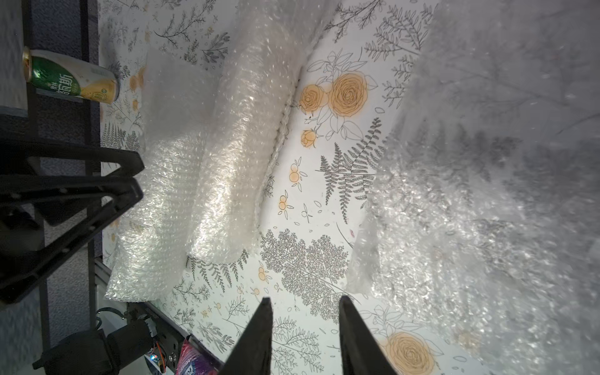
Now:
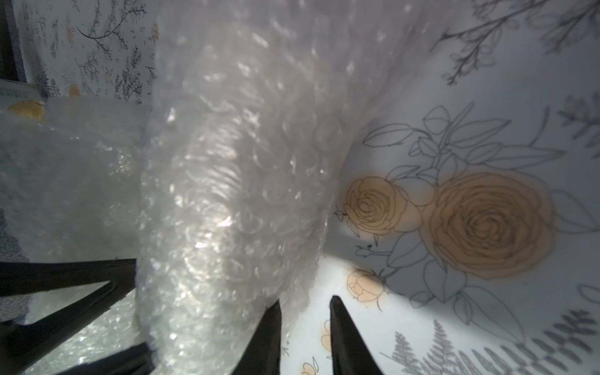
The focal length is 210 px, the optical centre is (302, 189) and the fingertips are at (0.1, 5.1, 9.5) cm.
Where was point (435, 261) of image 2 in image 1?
[334, 115]
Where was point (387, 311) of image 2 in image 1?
[317, 147]
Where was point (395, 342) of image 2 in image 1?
[320, 161]
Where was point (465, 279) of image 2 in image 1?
[344, 119]
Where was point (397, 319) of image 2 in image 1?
[321, 149]
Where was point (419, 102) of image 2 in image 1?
[326, 50]
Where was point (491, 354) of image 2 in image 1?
[353, 149]
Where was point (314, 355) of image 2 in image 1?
[286, 188]
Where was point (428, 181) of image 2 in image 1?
[330, 81]
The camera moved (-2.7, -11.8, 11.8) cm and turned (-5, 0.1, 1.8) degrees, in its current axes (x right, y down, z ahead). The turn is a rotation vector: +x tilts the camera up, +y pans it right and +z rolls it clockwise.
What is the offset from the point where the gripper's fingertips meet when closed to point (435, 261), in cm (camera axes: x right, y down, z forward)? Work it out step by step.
In image 1: (334, 115)
Lens distortion: small, but non-square pixels can throw off triangulation
Depth ≈ 8.9 cm
Right of the camera ≈ 5.6 cm
Down from the camera ≈ 2.9 cm
From the fingertips = (right, down, depth) − fingertips = (5.6, 2.9, 8.9) − (0.1, 5.1, 9.5) = (5.5, -2.2, -0.6) cm
Between the fingers? no
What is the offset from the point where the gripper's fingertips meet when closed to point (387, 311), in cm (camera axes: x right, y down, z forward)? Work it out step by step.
In image 1: (317, 147)
Lens distortion: small
With the camera's turn undone = (317, 147) rotated by (5, -0.1, -1.8) degrees = (315, 127)
Disparity in y = 127 − 311 = -184 px
Pixels from centre = 127 − 189 = -62 px
Depth = (focal length × move down − pixels from centre × move ahead) / disparity = (210 × (-11.8) − (-62) × 11.8) / (-184) = (-2478 − (-731.6)) / (-184) = -1746.4 / (-184) = 9.5 cm
Right of the camera ≈ 3.8 cm
Down from the camera ≈ 5.2 cm
From the fingertips = (right, down, depth) − fingertips = (3.8, 5.2, 9.5) − (0.1, 5.1, 9.5) = (3.7, 0.1, 0.0) cm
Between the fingers? maybe
